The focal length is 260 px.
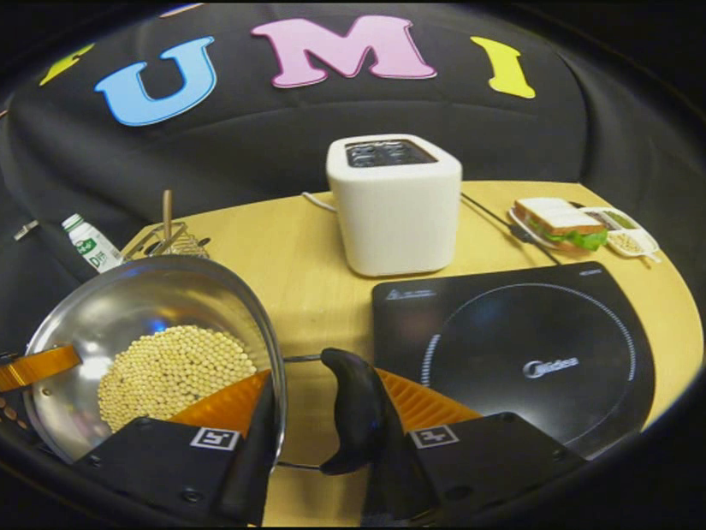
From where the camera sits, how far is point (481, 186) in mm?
476

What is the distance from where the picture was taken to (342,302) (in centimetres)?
30.2

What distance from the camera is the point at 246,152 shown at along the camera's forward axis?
52.0cm

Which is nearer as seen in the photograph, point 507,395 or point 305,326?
point 507,395

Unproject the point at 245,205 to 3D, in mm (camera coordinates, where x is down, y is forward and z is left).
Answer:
(-175, 591, 262)

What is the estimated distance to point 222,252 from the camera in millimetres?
428

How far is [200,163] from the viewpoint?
51.3cm

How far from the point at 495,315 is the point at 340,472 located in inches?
7.39

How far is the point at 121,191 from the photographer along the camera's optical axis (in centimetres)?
48.0

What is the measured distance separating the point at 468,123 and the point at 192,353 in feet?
2.31

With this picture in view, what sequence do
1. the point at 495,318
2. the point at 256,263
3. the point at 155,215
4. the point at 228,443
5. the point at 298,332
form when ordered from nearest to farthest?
the point at 228,443, the point at 495,318, the point at 298,332, the point at 256,263, the point at 155,215

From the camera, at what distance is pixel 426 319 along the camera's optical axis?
0.21 metres

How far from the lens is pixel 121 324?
0.538 feet

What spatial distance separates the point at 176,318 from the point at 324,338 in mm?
153

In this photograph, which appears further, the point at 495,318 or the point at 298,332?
the point at 298,332

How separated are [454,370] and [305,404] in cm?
13.7

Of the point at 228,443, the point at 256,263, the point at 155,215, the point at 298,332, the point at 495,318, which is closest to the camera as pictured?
the point at 228,443

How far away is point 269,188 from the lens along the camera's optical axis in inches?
24.21

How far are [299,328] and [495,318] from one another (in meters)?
0.21

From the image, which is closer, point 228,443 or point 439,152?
point 228,443

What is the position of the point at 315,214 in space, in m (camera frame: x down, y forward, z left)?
(-0.112, 0.491, 0.070)

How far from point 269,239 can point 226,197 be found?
29.7cm

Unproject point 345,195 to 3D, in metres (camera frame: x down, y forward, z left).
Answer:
(-0.073, 0.234, 0.006)
